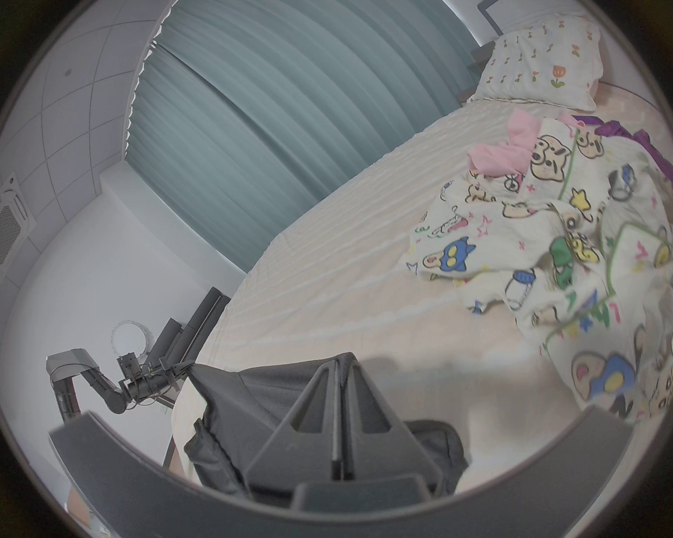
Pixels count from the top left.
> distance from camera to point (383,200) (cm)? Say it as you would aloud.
Forty-seven centimetres
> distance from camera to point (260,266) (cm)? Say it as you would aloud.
One hundred eight centimetres
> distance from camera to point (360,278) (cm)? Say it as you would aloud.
Thirty-one centimetres
